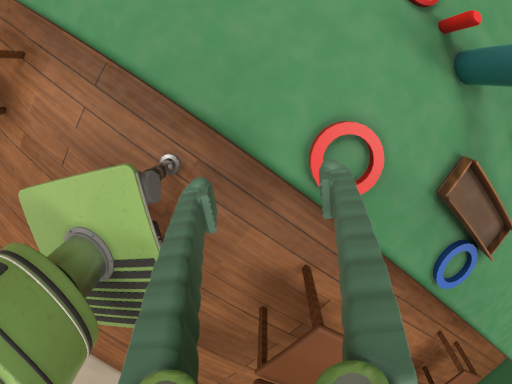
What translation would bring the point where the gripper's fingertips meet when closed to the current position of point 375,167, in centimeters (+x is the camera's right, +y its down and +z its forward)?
(15.5, -3.3, 10.8)

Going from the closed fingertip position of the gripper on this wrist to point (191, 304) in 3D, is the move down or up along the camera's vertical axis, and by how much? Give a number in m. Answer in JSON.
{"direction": "down", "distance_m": 0.048}

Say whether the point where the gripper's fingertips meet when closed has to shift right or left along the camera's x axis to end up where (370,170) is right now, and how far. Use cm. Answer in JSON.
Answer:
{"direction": "right", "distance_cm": 15.0}

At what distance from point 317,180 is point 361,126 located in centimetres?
9.4

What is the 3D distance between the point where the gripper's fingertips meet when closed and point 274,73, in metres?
0.177

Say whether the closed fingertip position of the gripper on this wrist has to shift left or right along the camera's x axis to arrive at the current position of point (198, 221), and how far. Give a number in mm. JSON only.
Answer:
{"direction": "left", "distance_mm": 48}

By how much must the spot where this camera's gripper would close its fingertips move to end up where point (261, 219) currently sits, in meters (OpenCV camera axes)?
(0.016, 0.126, 0.983)

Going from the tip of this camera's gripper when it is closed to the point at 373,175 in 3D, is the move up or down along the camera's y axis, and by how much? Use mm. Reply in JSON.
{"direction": "up", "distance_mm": 23}

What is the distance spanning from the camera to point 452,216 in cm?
38.0

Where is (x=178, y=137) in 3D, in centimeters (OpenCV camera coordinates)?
(-33.4, -23.5, 110.1)

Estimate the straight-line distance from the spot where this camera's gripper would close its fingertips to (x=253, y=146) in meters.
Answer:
0.138

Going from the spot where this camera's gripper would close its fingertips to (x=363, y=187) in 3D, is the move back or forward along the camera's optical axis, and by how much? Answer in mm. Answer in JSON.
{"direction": "forward", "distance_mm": 118}

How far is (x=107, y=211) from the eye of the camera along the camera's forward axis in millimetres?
658

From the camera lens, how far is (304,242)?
1251 mm

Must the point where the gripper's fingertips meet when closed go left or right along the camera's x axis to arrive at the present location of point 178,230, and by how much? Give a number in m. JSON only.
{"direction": "left", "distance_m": 0.055}

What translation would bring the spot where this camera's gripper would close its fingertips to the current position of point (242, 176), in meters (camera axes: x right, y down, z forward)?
(-0.068, -0.067, 0.917)

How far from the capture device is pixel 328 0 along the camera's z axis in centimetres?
28.3

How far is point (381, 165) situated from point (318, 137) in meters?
0.099

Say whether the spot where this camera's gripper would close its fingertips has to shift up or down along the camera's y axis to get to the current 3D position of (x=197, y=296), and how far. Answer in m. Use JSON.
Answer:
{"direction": "down", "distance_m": 0.051}
